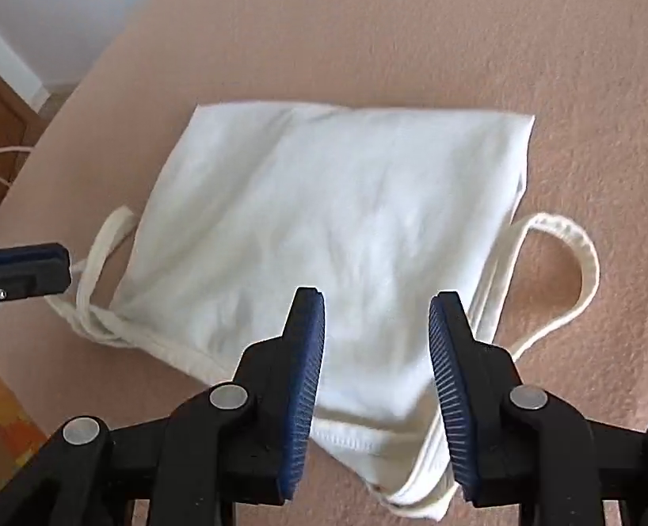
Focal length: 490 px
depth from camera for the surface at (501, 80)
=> About 24.0 cm
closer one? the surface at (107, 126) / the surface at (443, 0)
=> The surface at (443, 0)
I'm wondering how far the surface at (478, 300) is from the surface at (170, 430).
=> About 13.2 cm
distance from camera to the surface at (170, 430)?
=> About 7.6 cm
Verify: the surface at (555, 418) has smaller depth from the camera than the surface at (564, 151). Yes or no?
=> Yes
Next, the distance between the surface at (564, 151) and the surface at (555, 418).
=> About 16.9 cm
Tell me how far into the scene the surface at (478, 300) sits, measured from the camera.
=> About 17.8 cm
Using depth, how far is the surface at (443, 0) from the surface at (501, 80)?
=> About 9.5 cm
